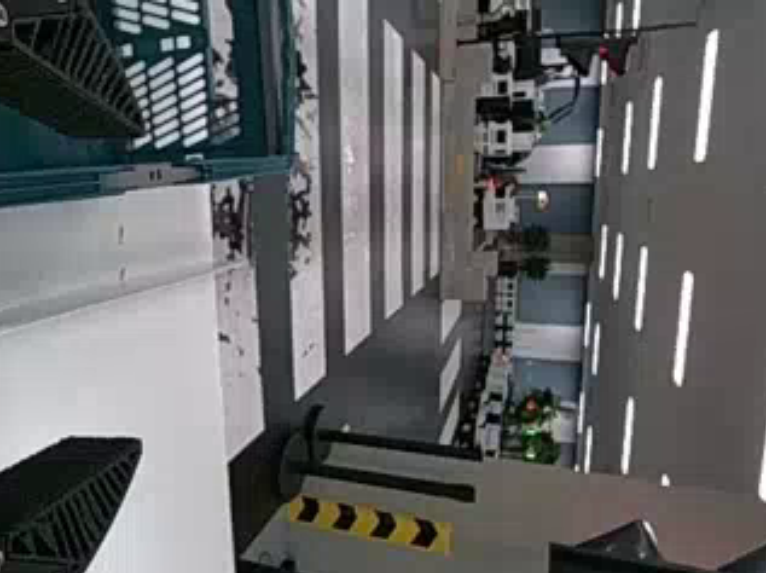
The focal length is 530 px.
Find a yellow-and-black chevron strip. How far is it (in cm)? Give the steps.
Location: (366, 523)
Endpoints: (291, 507), (450, 540)
Size in the image = √((450 - 291)² + (540 - 507)²) = 162 px
True size ≈ 76.7 cm
Distance = focal length · true size / size in the image = 530 · 76.7 / 162 = 250.9 cm
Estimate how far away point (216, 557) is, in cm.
60.7
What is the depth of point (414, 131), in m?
4.87
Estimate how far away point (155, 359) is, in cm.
49.5
